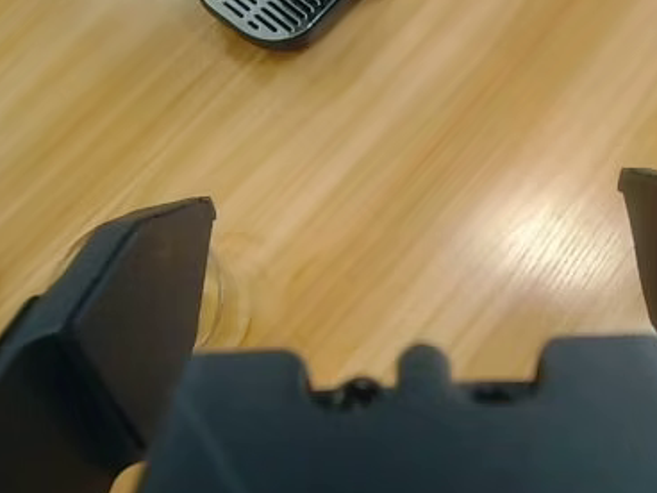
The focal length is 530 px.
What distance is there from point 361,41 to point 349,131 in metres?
0.06

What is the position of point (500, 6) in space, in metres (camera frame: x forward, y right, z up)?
(0.345, 0.116, 0.163)

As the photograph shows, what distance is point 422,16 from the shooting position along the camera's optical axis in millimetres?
347

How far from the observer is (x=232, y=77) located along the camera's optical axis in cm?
34.5

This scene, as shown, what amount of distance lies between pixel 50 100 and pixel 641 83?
377 millimetres

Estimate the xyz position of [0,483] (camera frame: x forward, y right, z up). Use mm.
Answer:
(72, -40, -29)

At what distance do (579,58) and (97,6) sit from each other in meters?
0.32

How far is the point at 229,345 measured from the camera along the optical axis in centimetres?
31.6

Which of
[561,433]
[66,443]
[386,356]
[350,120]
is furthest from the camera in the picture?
[350,120]

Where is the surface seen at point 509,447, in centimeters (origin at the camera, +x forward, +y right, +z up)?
(4.7, 1.6, -1.8)

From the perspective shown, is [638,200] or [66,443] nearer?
[66,443]

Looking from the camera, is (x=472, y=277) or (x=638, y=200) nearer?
(x=638, y=200)

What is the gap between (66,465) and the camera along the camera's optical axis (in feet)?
0.28

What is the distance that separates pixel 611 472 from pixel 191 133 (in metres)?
0.33

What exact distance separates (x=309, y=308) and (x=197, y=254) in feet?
0.66

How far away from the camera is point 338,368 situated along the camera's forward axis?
30.8cm

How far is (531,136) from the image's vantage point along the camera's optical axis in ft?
1.07

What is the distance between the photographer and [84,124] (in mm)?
344

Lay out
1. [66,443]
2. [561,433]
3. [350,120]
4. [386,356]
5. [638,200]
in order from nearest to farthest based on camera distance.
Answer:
[561,433], [66,443], [638,200], [386,356], [350,120]

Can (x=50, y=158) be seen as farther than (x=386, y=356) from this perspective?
Yes

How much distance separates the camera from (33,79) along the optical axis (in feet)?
1.15

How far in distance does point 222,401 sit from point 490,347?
0.27m

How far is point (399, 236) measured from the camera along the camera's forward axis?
320mm
